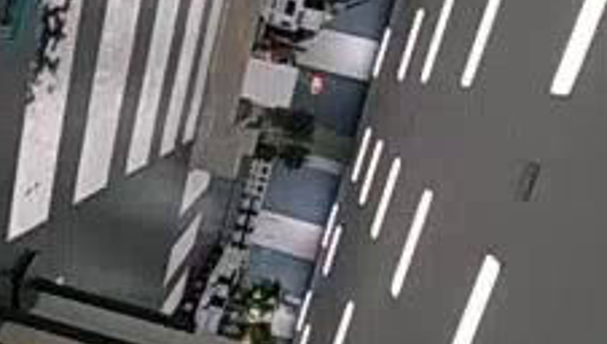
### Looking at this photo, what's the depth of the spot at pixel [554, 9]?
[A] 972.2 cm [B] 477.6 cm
[B]

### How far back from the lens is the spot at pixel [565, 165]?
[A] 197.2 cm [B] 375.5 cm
[B]

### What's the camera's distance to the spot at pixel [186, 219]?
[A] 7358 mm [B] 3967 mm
[A]

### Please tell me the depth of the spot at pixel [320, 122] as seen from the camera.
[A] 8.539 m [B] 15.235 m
[B]

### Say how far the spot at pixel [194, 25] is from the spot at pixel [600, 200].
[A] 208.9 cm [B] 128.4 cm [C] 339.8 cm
[C]

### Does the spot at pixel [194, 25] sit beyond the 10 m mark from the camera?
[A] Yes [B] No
[B]

